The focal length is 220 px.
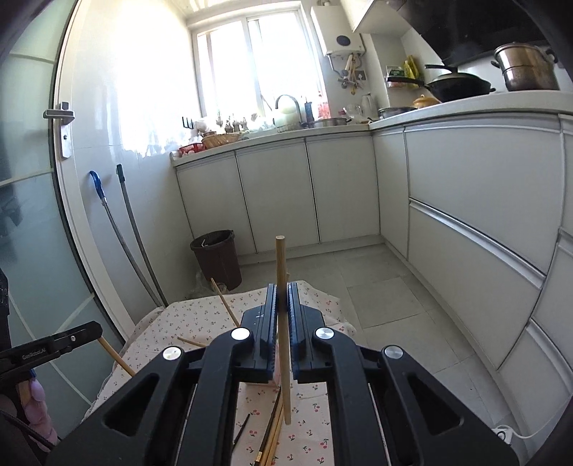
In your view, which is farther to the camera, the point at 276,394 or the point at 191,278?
the point at 191,278

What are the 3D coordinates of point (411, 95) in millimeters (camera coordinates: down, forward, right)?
(-1014, 1134, 924)

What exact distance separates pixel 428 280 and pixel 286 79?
1777 mm

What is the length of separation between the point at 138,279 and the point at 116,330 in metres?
0.314

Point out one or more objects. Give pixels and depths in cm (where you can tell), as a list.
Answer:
- cherry-print tablecloth (201,315): 59.6 cm
- brown bin (217,258): 109.7 cm
- pale wooden chopstick (283,333)

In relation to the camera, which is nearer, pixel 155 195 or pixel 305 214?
pixel 155 195

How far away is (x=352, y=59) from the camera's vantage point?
1267 millimetres

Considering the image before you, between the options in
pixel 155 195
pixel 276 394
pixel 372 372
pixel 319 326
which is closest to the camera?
pixel 372 372

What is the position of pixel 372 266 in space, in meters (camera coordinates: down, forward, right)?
(0.163, 1.161, 0.505)

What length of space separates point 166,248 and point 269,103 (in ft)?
4.528

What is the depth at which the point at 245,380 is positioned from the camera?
6.5cm

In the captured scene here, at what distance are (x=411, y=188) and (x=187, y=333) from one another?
3.251 ft

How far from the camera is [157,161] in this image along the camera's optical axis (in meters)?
1.005

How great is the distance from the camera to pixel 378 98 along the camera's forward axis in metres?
1.331

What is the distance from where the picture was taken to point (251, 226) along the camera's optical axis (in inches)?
52.16

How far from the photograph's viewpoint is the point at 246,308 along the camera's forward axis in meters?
0.609

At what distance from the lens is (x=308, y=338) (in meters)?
0.078

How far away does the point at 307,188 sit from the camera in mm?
1233
